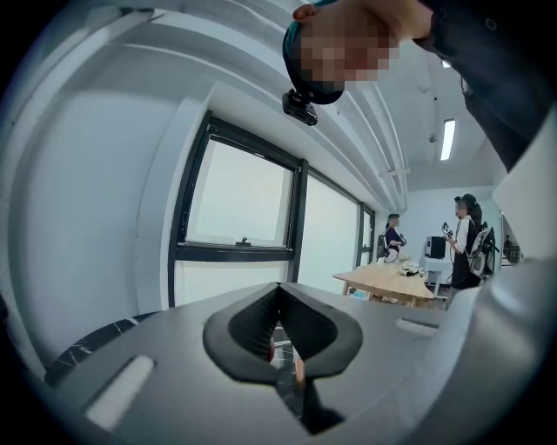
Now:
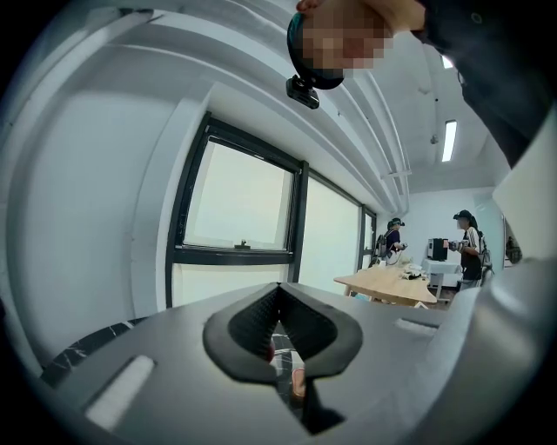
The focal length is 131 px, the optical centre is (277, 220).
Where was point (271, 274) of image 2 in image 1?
[271, 270]
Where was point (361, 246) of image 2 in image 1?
[360, 243]
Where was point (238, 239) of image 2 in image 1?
[239, 236]
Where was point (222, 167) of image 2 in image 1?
[223, 165]
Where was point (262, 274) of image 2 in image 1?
[262, 270]
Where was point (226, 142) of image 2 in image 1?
[227, 141]
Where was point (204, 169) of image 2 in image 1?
[205, 168]
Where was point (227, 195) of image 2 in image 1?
[228, 193]
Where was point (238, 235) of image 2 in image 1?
[239, 233]
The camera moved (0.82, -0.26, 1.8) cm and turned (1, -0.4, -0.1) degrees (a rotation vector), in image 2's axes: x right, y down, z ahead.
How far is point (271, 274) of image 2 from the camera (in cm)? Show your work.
In image 1: (271, 270)
Lens distortion: small
Without the rotation = (271, 270) rotated by (-1, 0.4, 0.1) degrees = (272, 273)
Shift in x = 272 - 271 = 1 px, too small to triangulate
Depth: about 102.1 cm
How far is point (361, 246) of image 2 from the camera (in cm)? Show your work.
In image 1: (360, 243)
Lens distortion: too large to triangulate
Depth: about 205.5 cm
